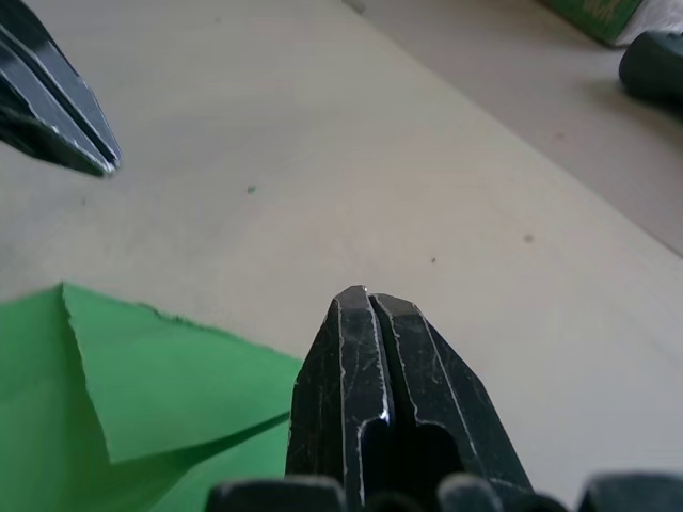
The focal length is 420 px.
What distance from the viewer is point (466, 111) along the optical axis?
23.1cm

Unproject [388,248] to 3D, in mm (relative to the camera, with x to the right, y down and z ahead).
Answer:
(18, -2, 163)

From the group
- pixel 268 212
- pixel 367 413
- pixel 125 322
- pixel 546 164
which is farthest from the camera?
pixel 546 164

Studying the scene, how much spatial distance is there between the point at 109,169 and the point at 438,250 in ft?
0.38

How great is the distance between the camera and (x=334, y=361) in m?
0.07

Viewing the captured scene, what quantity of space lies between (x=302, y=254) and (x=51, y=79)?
0.09 metres

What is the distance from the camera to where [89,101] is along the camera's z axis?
10.7 centimetres

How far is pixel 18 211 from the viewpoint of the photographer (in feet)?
0.49

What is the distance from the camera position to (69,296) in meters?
0.13

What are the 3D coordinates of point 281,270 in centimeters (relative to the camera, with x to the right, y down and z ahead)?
(-2.2, 0.6, 14.8)

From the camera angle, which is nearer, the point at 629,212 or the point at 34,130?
the point at 34,130

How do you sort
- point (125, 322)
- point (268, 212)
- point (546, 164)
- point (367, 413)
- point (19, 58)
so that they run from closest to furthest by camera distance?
point (367, 413)
point (19, 58)
point (125, 322)
point (268, 212)
point (546, 164)

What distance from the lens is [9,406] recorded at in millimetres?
110

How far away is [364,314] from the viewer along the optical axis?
78 millimetres

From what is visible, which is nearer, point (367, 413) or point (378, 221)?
point (367, 413)

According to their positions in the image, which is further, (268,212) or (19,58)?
(268,212)

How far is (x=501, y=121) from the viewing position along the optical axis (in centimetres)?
23.1

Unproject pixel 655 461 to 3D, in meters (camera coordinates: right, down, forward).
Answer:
(0.098, 0.066, 0.129)

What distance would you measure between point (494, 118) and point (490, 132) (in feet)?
0.05

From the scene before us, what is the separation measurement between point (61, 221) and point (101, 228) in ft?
0.05

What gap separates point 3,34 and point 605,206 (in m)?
0.23

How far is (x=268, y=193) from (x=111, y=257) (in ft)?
0.20

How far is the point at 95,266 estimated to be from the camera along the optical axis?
139 mm
